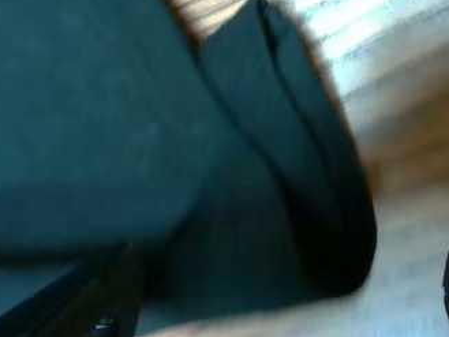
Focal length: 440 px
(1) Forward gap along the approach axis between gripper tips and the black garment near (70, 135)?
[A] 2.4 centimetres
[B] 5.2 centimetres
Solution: [B] 5.2 centimetres
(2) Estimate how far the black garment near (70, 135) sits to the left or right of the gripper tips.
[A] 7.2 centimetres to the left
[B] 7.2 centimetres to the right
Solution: [A] 7.2 centimetres to the left
